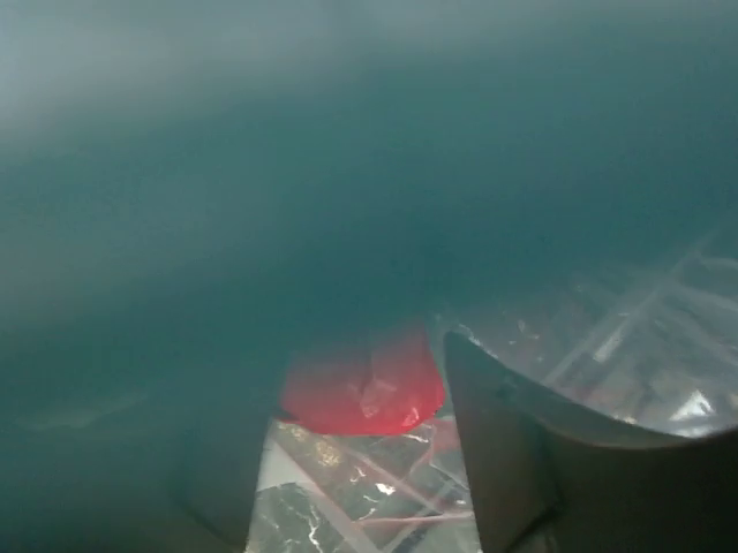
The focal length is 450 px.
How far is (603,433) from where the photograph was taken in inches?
2.63

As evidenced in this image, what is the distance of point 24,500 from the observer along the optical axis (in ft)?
0.149

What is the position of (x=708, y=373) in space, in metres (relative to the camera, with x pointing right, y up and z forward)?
(0.240, -0.066, 0.316)

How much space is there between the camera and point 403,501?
12.17 inches

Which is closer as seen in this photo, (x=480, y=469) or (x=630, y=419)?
(x=480, y=469)

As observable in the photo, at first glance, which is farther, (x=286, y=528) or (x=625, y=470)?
(x=286, y=528)

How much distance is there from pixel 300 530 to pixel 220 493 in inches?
9.31

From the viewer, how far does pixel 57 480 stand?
0.162 ft

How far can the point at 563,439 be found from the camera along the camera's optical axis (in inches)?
2.49

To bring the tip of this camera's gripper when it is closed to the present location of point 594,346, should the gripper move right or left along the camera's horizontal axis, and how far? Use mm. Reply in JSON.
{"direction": "right", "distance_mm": 160}

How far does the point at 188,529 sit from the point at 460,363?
0.080m

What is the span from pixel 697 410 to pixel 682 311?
3.33 inches

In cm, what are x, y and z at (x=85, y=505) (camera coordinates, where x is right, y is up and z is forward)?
(-3.5, -2.7, 5.4)

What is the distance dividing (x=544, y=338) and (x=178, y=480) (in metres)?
0.280

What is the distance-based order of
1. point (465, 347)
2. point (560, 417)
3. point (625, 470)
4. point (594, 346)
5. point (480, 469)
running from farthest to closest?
point (594, 346) > point (465, 347) > point (480, 469) > point (560, 417) > point (625, 470)

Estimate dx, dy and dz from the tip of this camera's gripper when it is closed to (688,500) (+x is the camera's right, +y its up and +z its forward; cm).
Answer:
(3.3, -0.2, -10.6)

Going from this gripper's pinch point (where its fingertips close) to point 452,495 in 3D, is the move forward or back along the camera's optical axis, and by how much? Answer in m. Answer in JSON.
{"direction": "forward", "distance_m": 0.167}

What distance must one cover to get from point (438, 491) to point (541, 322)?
139 mm

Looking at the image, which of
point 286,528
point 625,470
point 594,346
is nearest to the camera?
point 625,470

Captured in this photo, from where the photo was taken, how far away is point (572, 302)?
1.010 feet

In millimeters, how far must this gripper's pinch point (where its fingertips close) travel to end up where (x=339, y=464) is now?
176

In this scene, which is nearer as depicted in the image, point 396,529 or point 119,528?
point 119,528

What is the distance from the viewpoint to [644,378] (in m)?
0.325

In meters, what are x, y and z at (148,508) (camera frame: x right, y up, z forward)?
(-0.032, -0.033, 0.065)

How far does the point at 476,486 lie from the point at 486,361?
0.031 meters

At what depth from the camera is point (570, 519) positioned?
0.207 feet

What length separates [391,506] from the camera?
307 millimetres
